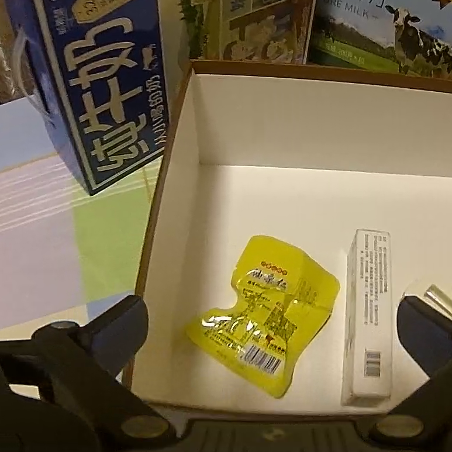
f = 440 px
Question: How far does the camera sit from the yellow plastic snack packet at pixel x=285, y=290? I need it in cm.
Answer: 30.9 cm.

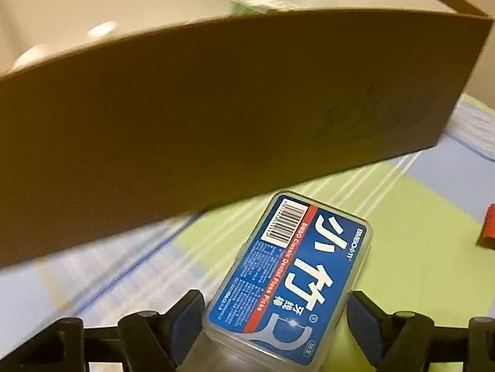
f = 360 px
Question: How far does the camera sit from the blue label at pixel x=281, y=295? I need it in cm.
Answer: 14.1 cm.

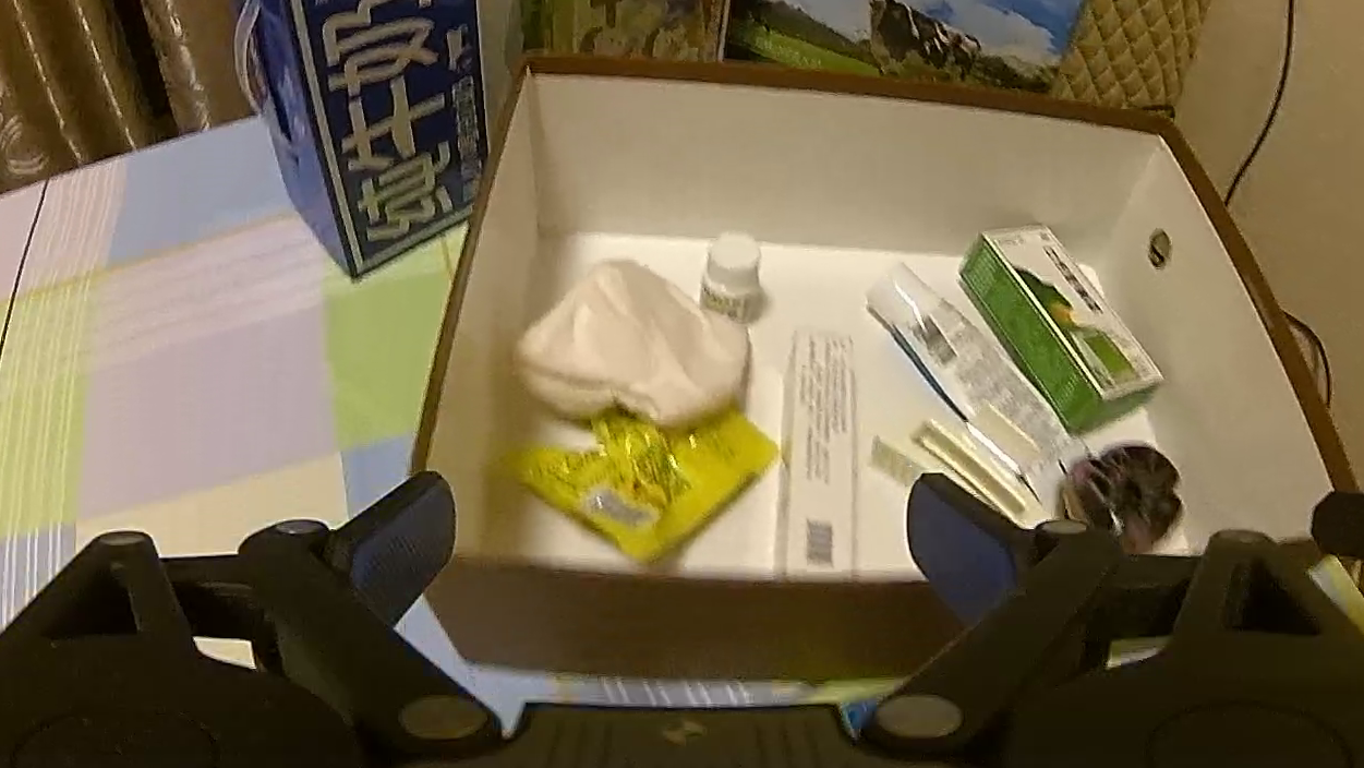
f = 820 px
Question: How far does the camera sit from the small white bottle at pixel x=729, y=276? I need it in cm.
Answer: 38.0 cm.

